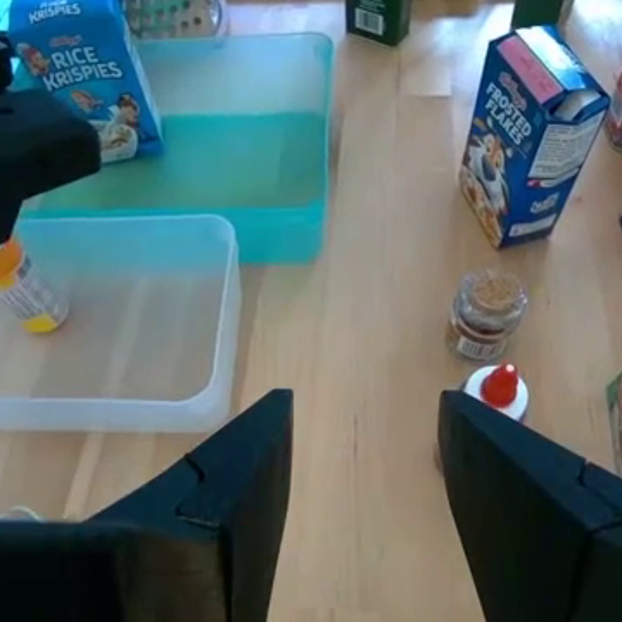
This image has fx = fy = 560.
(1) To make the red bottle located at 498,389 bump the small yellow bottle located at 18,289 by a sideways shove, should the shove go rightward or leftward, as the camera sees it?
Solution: leftward
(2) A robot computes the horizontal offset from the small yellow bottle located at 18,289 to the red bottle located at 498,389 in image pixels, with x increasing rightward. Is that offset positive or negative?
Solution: positive
